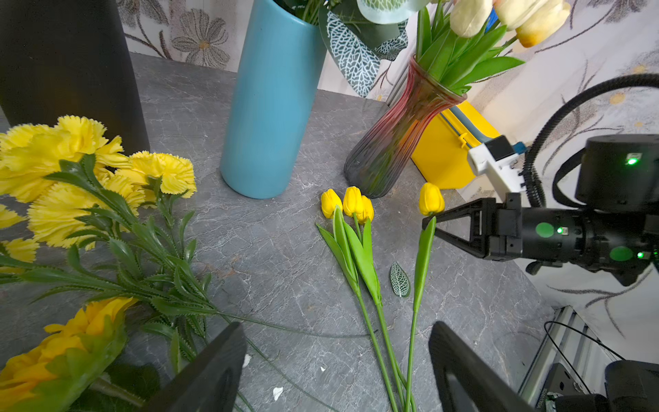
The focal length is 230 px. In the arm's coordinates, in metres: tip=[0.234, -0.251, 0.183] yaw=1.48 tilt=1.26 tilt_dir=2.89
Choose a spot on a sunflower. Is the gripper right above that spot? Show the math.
Sunflower: at (70, 339)
Going straight down, the gripper lands at: (250, 389)
Offset right in the image ≈ -0.120 m
Offset up in the image ≈ 0.011 m
Image right, in the arm's axes = (cos(yaw), sin(yaw)) = (cos(1.48), sin(1.48)) = (0.091, 0.996)
Image up, in the arm's axes = (-sin(yaw), cos(yaw)) = (-0.996, 0.091)
Move = offset right · image right + offset up · image up = -0.120 · (0.091, 0.996) + 0.011 · (-0.996, 0.091) = (-0.022, -0.119) m
New position = tip + move = (0.234, -0.251) + (-0.022, -0.119) = (0.212, -0.370) m
Distance to move = √((-0.022)² + (-0.119)²) = 0.121 m
Lined up (within 0.02 m)? 0.121 ≥ 0.02, so no
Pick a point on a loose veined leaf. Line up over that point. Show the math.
Loose veined leaf: at (400, 280)
Going straight down, the gripper lands at: (250, 389)
Offset right in the image ≈ 0.194 m
Offset up in the image ≈ 0.135 m
Image right, in the arm's axes = (cos(yaw), sin(yaw)) = (cos(1.48), sin(1.48)) = (0.091, 0.996)
Image up, in the arm's axes = (-sin(yaw), cos(yaw)) = (-0.996, 0.091)
Move = offset right · image right + offset up · image up = 0.194 · (0.091, 0.996) + 0.135 · (-0.996, 0.091) = (-0.117, 0.206) m
New position = tip + move = (0.234, -0.251) + (-0.117, 0.206) = (0.117, -0.045) m
Distance to move = √((-0.117)² + 0.206²) = 0.237 m
Lined up to begin with (within 0.02 m)? 0.237 ≥ 0.02, so no
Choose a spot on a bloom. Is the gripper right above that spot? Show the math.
Bloom: at (432, 199)
Going straight down, the gripper lands at: (250, 389)
Offset right in the image ≈ 0.173 m
Offset up in the image ≈ 0.189 m
Image right, in the arm's axes = (cos(yaw), sin(yaw)) = (cos(1.48), sin(1.48)) = (0.091, 0.996)
Image up, in the arm's axes = (-sin(yaw), cos(yaw)) = (-0.996, 0.091)
Move = offset right · image right + offset up · image up = 0.173 · (0.091, 0.996) + 0.189 · (-0.996, 0.091) = (-0.173, 0.190) m
New position = tip + move = (0.234, -0.251) + (-0.173, 0.190) = (0.061, -0.061) m
Distance to move = √((-0.173)² + 0.190²) = 0.257 m
Lined up (within 0.02 m)? 0.257 ≥ 0.02, so no
